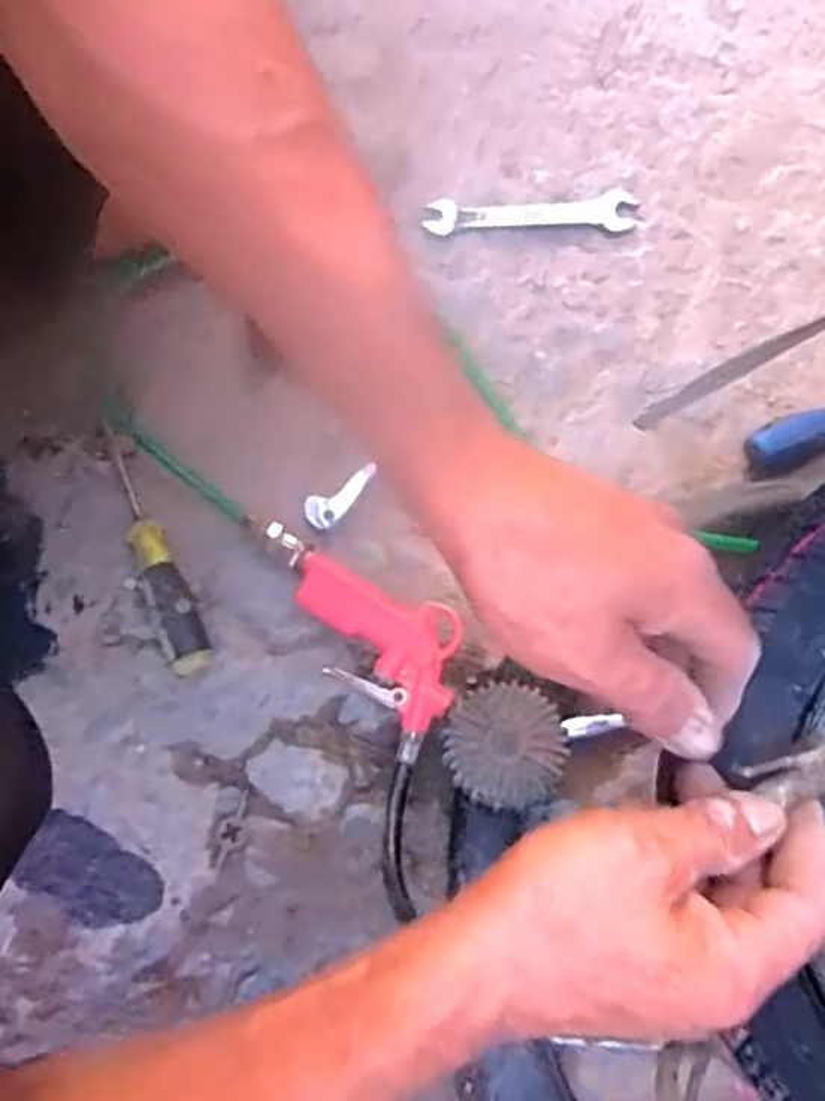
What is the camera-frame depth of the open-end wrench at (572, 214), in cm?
63.5
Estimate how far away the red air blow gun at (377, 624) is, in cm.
54.2
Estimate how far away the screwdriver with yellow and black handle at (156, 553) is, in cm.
56.5
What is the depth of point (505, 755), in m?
0.48
